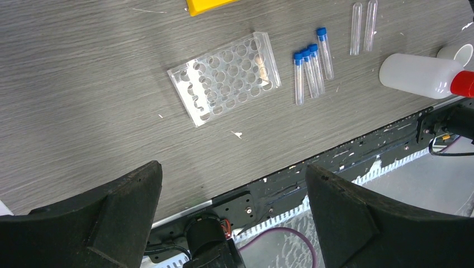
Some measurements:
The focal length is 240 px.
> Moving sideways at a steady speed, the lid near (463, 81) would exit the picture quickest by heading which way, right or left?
right
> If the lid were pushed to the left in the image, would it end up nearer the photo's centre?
yes
